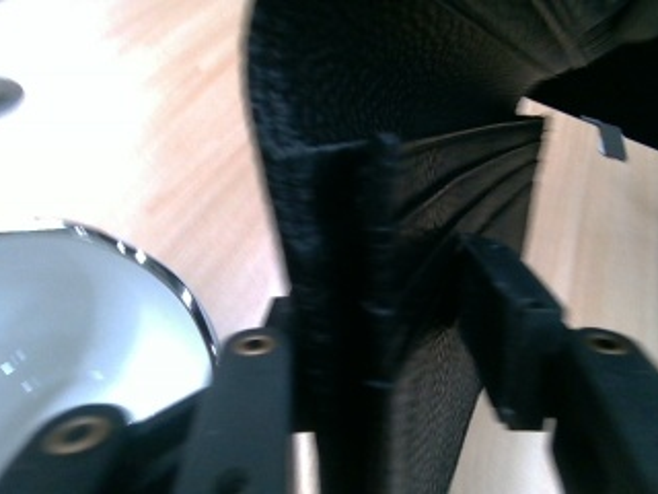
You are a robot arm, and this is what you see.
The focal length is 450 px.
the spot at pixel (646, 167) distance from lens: 37.4 centimeters
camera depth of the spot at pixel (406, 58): 7.8 centimeters
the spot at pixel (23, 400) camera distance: 20.0 centimeters
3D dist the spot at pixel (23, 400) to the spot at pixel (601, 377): 22.6 centimeters
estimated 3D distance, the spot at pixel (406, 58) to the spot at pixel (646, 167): 40.0 centimeters
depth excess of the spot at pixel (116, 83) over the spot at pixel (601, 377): 29.4 centimeters
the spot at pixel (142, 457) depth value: 6.3 centimeters
